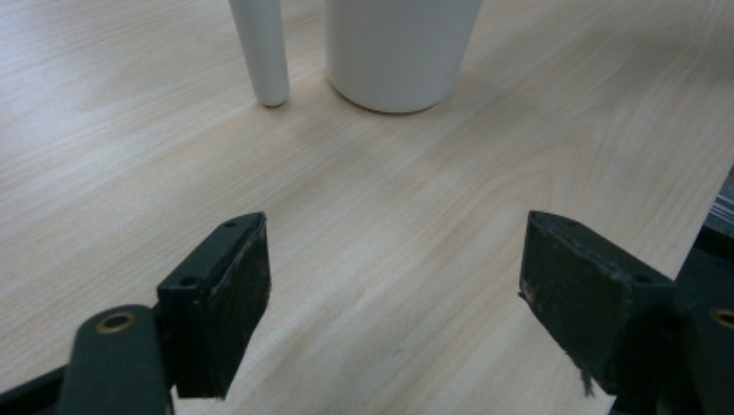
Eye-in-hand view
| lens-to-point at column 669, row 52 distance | 24.7 cm. |
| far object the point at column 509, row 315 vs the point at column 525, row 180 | The point at column 525, row 180. |
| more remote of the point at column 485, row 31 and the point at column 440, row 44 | The point at column 485, row 31. |
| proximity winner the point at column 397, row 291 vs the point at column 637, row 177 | The point at column 397, row 291. |
